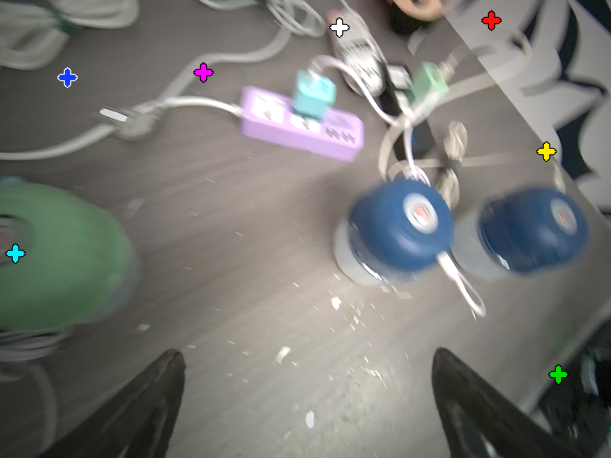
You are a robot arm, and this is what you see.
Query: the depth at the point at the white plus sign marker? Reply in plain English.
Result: Relative to the camera, the point at the white plus sign marker sits at a depth of 41.0 cm.
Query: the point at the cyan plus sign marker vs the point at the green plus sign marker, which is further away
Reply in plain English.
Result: Between the point at the cyan plus sign marker and the point at the green plus sign marker, the greater distance from the camera belongs to the point at the green plus sign marker.
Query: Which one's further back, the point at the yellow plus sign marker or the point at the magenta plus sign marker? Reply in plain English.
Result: Ranking the point at the yellow plus sign marker and the point at the magenta plus sign marker by depth, the farther comes out as the point at the yellow plus sign marker.
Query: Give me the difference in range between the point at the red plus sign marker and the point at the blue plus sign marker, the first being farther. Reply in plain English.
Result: Relative to the point at the blue plus sign marker, the point at the red plus sign marker is further back by 25.1 cm.
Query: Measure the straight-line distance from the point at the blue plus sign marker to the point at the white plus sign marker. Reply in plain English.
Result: The vector from the point at the blue plus sign marker to the point at the white plus sign marker has a length of 38.6 cm.
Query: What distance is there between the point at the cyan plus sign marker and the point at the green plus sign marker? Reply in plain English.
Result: A straight line from the point at the cyan plus sign marker to the point at the green plus sign marker would be 54.3 cm long.
